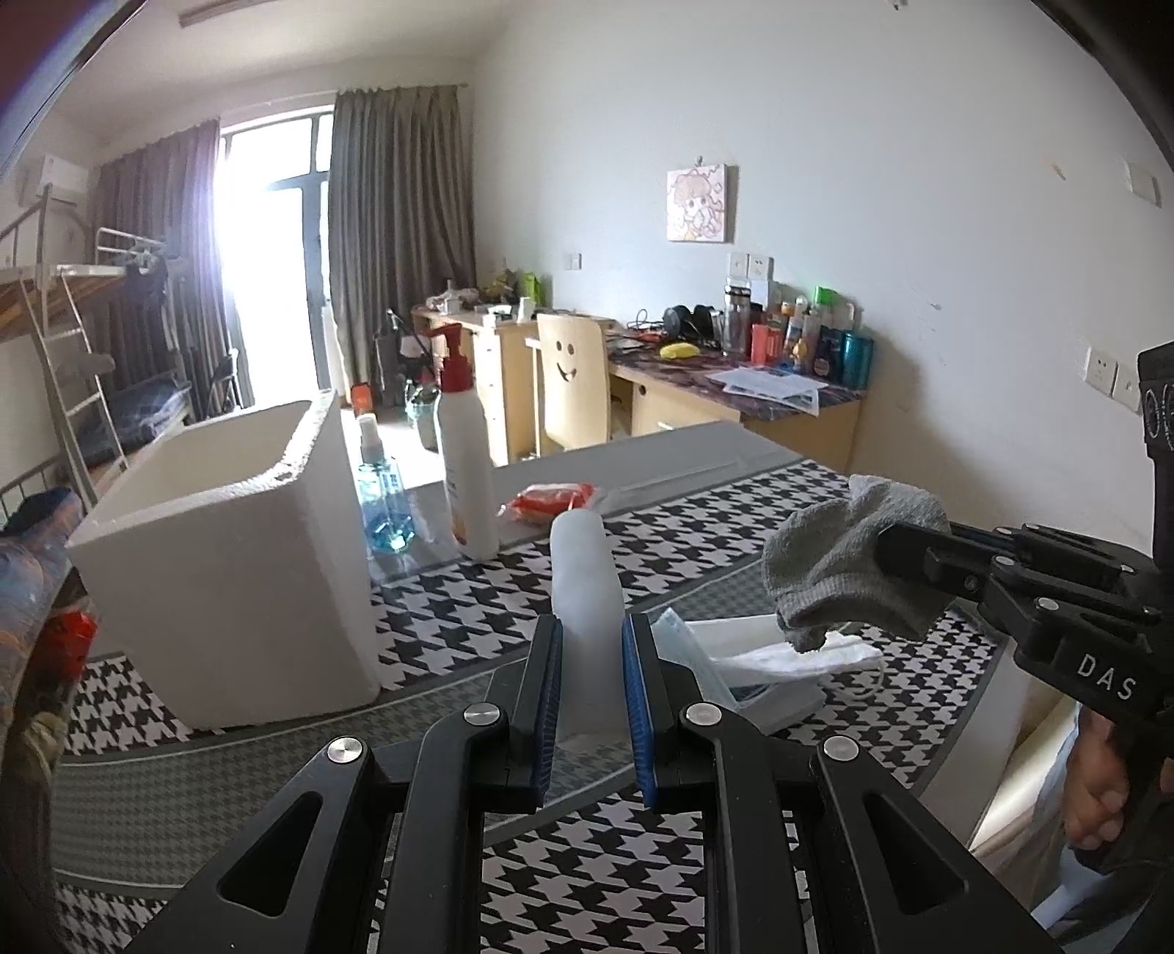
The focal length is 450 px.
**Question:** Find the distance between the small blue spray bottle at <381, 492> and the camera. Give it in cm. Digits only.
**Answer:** 36.2

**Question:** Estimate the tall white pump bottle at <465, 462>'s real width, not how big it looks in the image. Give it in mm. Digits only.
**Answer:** 38

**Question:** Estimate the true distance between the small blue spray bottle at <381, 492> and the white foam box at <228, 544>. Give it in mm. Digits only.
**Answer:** 206

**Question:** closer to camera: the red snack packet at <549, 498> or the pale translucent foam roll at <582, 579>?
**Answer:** pale translucent foam roll

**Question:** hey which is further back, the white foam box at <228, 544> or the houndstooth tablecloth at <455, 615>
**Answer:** houndstooth tablecloth

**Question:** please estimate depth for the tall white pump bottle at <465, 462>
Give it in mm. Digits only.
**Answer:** 340

